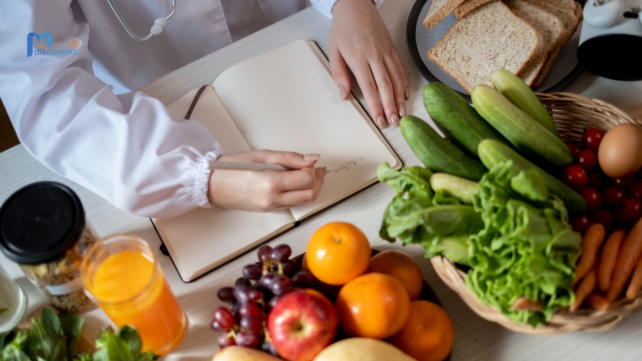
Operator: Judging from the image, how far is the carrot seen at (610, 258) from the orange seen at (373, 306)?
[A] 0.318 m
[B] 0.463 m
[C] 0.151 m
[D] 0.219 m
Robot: [D] 0.219 m
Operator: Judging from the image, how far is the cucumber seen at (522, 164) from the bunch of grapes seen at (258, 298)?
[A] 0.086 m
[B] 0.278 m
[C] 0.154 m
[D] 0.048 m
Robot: [B] 0.278 m
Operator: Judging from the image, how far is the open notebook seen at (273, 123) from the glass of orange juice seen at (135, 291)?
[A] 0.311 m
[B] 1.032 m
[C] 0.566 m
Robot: [A] 0.311 m
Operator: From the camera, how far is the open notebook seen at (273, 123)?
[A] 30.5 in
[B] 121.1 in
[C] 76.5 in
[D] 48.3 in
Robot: [A] 30.5 in
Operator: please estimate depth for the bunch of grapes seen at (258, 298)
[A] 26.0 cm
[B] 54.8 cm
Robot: [B] 54.8 cm
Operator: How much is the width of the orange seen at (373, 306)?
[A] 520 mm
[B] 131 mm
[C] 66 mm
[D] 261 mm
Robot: [C] 66 mm
